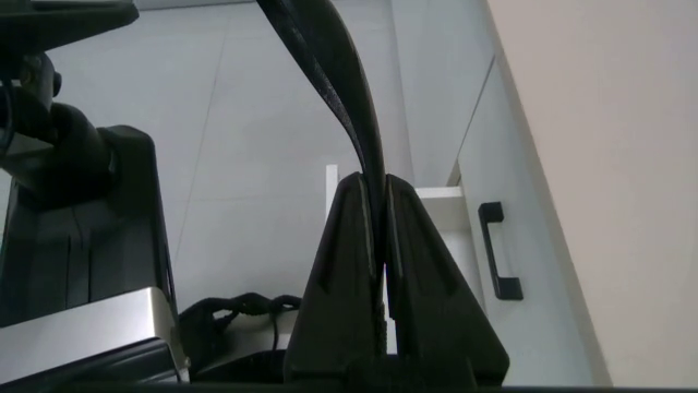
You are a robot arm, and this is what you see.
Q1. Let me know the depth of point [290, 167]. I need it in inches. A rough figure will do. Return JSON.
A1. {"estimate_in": 45}

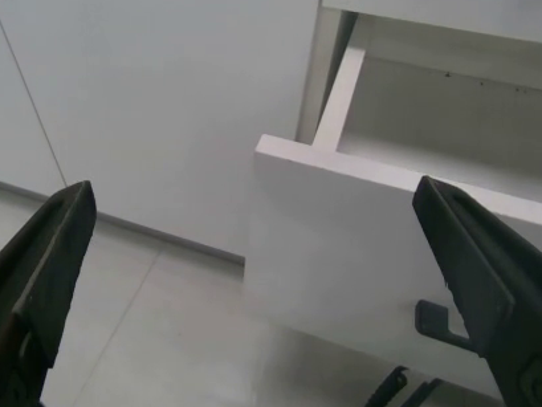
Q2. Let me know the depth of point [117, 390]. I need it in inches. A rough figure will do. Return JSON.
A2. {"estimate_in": 21}

